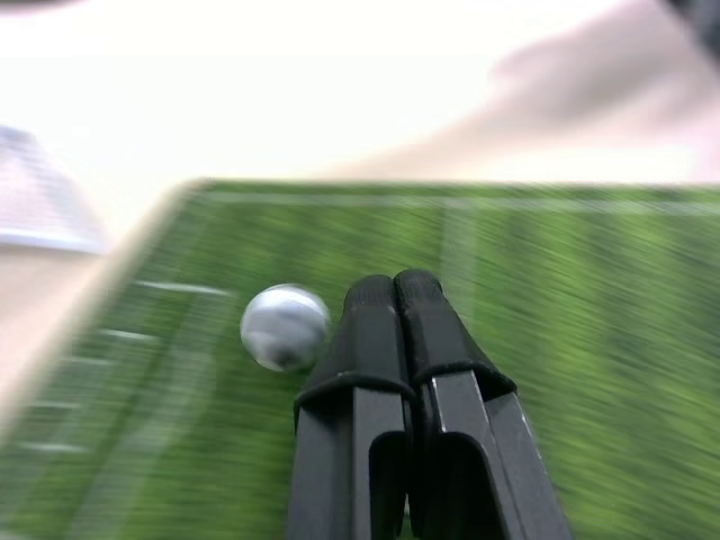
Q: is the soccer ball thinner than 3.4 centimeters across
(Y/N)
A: Y
